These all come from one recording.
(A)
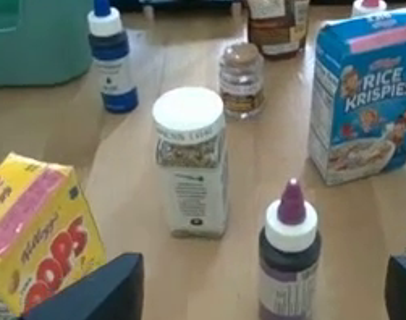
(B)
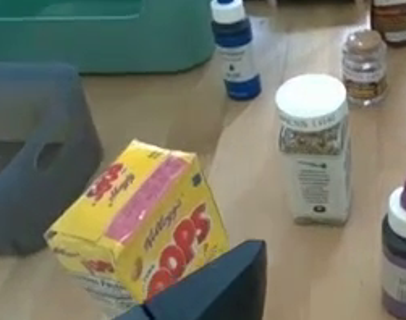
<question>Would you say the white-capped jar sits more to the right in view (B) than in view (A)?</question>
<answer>yes</answer>
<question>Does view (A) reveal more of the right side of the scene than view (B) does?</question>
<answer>yes</answer>
